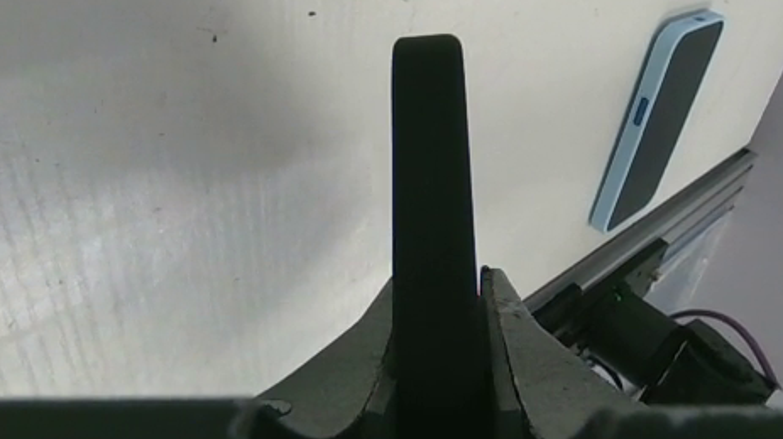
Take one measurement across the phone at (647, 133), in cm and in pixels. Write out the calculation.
True size: about 15.5 cm
Edge pixels: (607, 234), (697, 10)
Size in pixels = sqrt((697 - 607)^2 + (234 - 10)^2) = 241 px
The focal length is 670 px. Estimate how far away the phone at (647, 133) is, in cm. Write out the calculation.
Distance = focal length * true size / size in pixels = 670 * 15.5 / 241 = 43.1 cm
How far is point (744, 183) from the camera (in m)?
0.74
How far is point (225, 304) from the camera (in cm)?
23.6
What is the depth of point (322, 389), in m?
0.08
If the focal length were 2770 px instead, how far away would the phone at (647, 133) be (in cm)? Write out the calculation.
Distance = focal length * true size / size in pixels = 2770 * 15.5 / 241 = 178.2 cm
